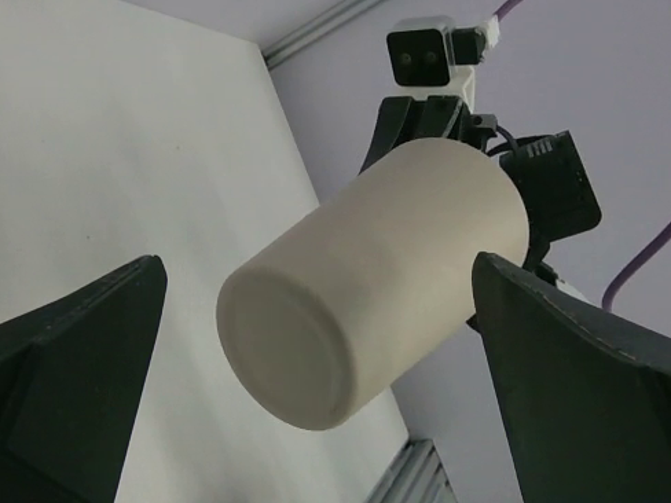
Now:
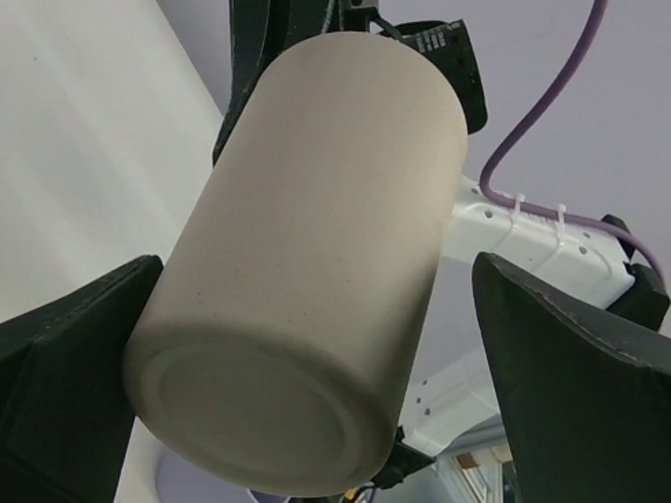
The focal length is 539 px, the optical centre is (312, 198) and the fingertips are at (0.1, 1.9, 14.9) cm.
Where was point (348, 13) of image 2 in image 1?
[469, 129]
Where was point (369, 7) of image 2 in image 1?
[486, 127]
